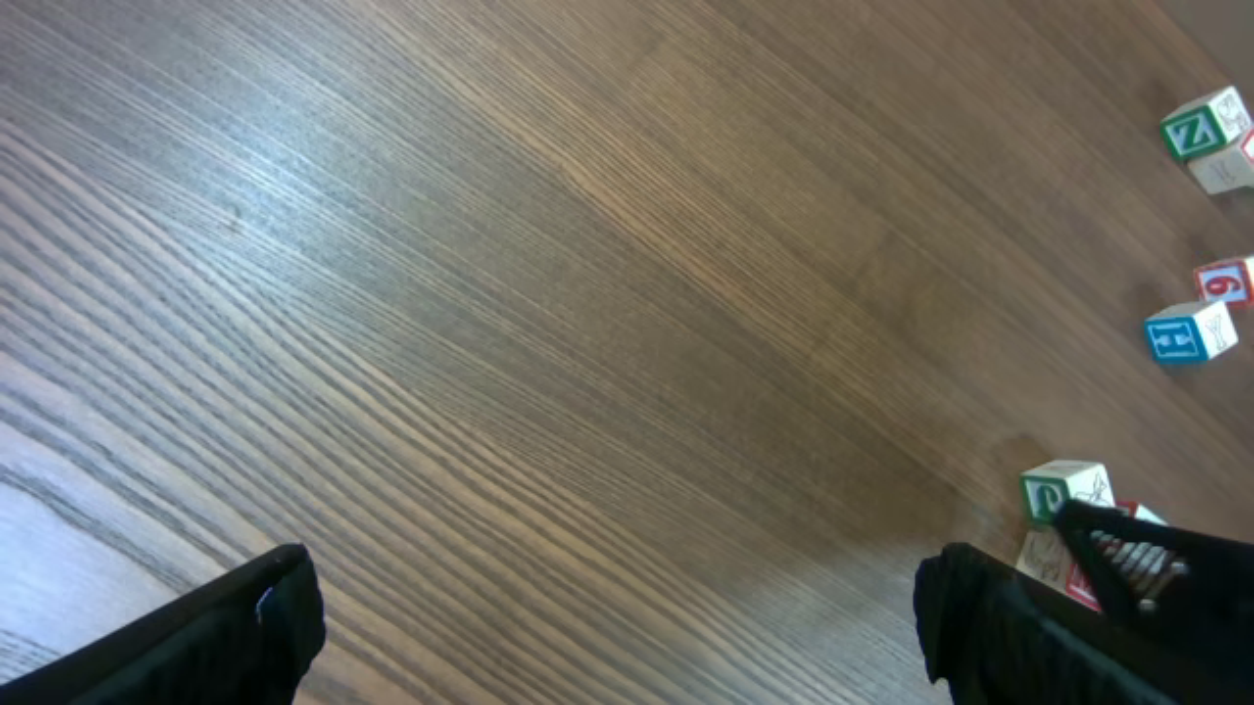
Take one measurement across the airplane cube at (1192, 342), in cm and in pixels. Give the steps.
Real size ~ 3.6 cm
Edges: (1183, 305), (1198, 362)
Size in the image = sqrt((1198 - 1183)**2 + (362 - 305)**2) = 59 px
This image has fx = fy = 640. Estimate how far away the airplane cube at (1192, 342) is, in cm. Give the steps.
Distance = focal length * real size / size in the image = 640 * 3.6 / 59 = 39.1 cm
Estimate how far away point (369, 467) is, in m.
0.270
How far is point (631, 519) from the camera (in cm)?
30.2
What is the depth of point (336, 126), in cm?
27.8
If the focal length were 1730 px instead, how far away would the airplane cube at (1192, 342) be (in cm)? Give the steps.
Distance = focal length * real size / size in the image = 1730 * 3.6 / 59 = 105.6 cm
